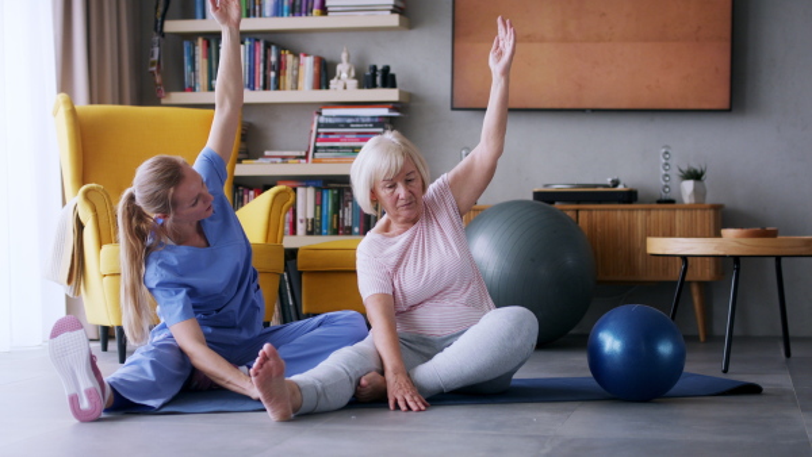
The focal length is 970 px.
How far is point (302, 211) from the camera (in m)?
4.875
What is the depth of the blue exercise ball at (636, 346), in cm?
240.8
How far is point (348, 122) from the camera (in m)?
4.809
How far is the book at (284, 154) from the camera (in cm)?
492.2
